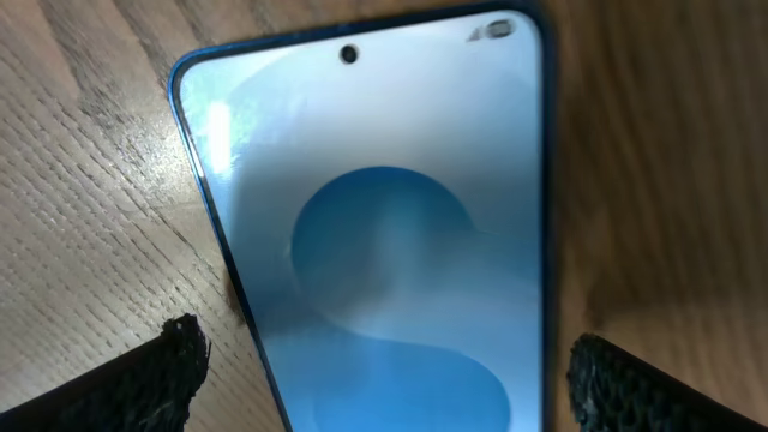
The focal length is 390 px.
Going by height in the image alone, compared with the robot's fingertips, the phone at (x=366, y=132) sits higher.
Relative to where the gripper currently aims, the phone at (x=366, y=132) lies 3 millimeters left and 51 millimeters up.
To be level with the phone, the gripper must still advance 14 millimeters.
